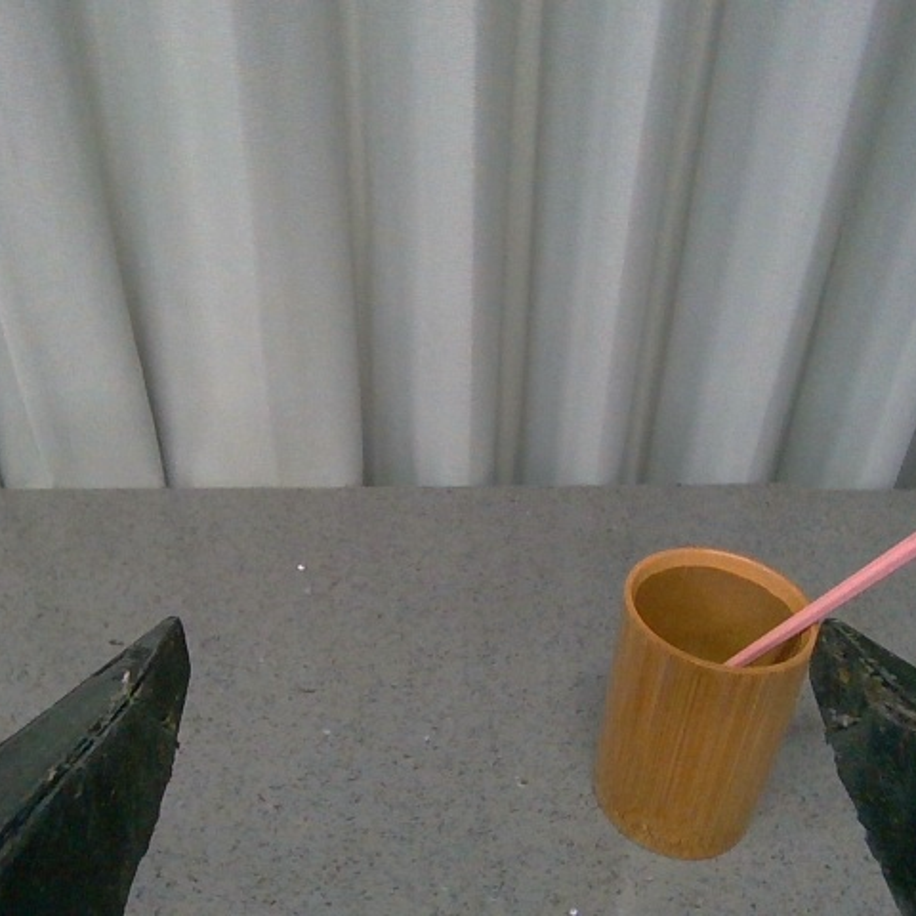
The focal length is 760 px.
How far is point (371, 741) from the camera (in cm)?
42.7
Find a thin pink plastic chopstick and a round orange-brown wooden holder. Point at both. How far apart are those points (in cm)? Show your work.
Thin pink plastic chopstick: pixel (855, 581), depth ≈ 30.7 cm
Round orange-brown wooden holder: pixel (695, 726), depth ≈ 32.4 cm
Offset across the image ≈ 8.8 cm
Depth offset = 32.4 - 30.7 = 1.7 cm
Straight-line distance = √(offset across the image² + depth offset²) = √(8.8² + 1.7²) = 9.0 cm
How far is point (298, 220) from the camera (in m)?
0.543
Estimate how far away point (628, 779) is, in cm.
36.3
